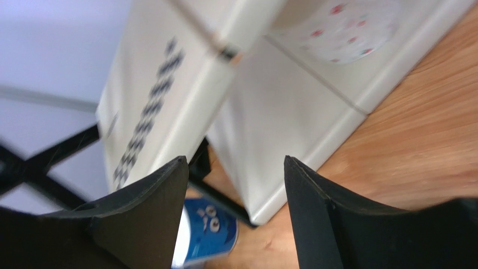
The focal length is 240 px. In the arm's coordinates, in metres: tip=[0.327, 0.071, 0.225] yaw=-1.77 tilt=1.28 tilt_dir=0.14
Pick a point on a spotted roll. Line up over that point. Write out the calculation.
Spotted roll: at (342, 22)
Spot straight below the gripper: (371, 175)
Error right in the image ≈ 0.022 m (measured parallel to the ground, though from here the point appears left of the landing spot)
Error up in the image ≈ 0.159 m
Image right, in the arm's axes = (cos(yaw), sin(yaw)) = (cos(-1.77), sin(-1.77)) = (-0.198, -0.980)
Image up, in the arm's axes = (-sin(yaw), cos(yaw)) = (0.980, -0.198)
Move = error right × image right + error up × image up = 0.022 × (-0.198, -0.980) + 0.159 × (0.980, -0.198) = (0.151, -0.053) m
New position = tip + move = (0.327, 0.071) + (0.151, -0.053) = (0.478, 0.018) m
Distance to move = √(0.151² + (-0.053)²) = 0.160 m
Lined up to begin with (within 0.02 m)? 0.160 ≥ 0.02, so no
